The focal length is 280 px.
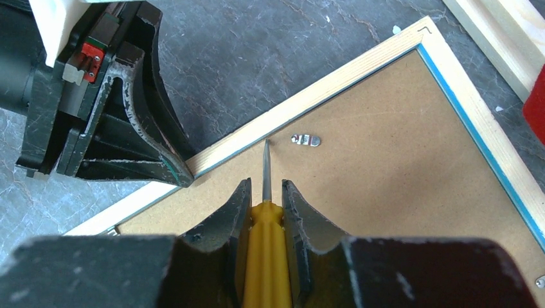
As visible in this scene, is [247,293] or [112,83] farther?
[112,83]

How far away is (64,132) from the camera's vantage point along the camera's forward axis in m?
0.150

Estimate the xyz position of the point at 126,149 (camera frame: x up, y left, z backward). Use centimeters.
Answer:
(0.3, 9.4, -17.9)

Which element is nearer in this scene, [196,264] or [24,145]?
[196,264]

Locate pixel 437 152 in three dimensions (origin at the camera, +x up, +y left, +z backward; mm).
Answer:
(2, -124, -206)

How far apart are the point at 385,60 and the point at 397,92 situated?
0.026 meters

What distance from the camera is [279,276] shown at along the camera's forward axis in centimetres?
8.8

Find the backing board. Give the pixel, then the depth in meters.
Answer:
(398,192), 0.211 meters

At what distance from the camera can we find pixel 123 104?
0.473 ft

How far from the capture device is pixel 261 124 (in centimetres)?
21.6

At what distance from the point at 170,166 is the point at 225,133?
0.059m

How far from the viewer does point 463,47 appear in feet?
0.698

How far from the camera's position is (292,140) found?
0.727ft

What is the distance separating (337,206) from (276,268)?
0.136m

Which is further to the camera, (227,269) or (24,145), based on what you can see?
(24,145)

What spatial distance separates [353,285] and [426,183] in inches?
8.07

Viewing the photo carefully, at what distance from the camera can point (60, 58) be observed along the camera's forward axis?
0.109 meters

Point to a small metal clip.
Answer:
[306, 140]

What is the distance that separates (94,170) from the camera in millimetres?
179
